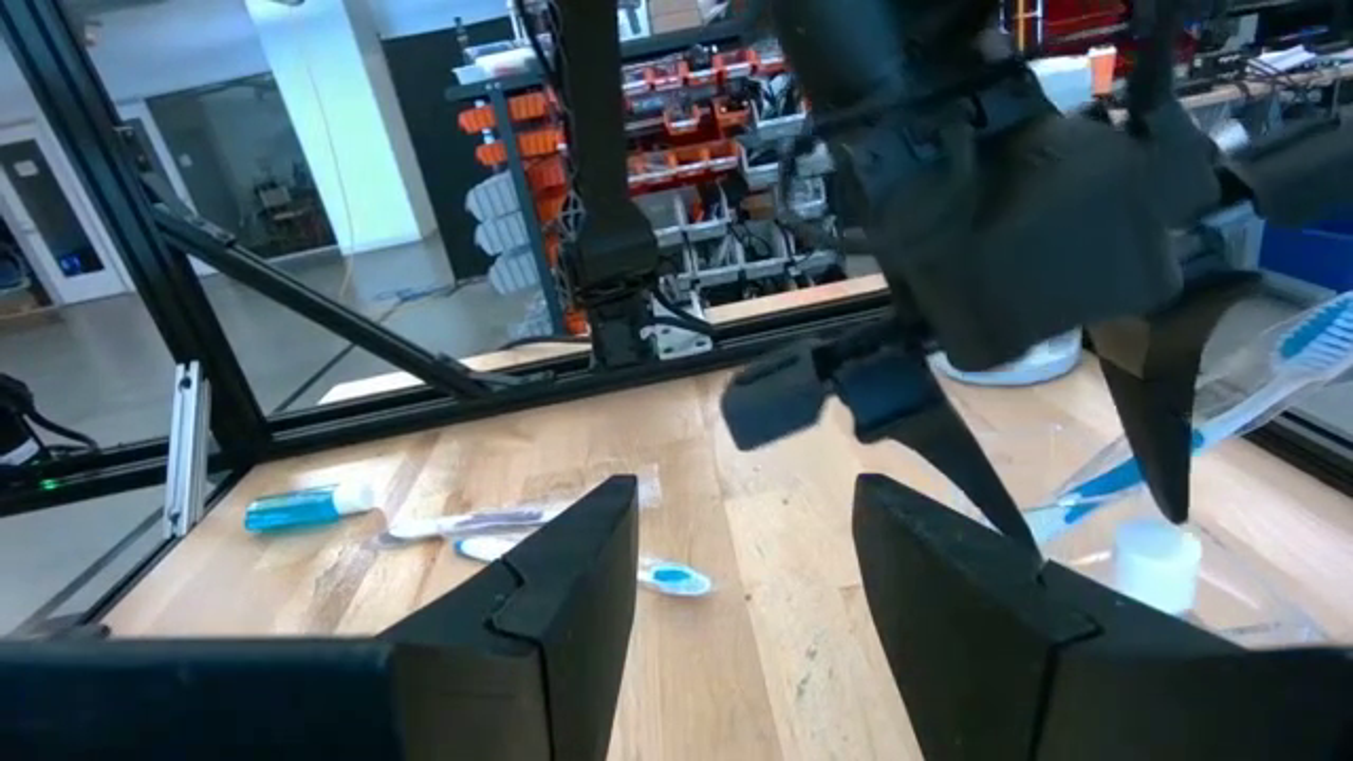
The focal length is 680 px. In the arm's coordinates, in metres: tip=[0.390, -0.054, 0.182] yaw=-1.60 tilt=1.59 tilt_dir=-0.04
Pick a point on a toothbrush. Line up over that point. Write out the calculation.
Toothbrush: at (1313, 356)
Spot straight below the gripper: below the image
Offset right in the image ~ 0.160 m
Offset up in the image ~ 0.079 m
Image right, in the arm's axes = (cos(yaw), sin(yaw)) = (cos(-1.60), sin(-1.60)) = (-0.029, -1.000)
Image up, in the arm's axes = (-sin(yaw), cos(yaw)) = (1.000, -0.029)
Move = offset right * image right + offset up * image up = 0.160 * (-0.029, -1.000) + 0.079 * (1.000, -0.029) = (0.074, -0.162) m
Goal = tip + move = (0.390, -0.054) + (0.074, -0.162) = (0.464, -0.216) m
Distance to move = sqrt(0.074**2 + (-0.162)**2) = 0.178 m
Lined up already (within 0.02 m)? 0.178 >= 0.02, so no
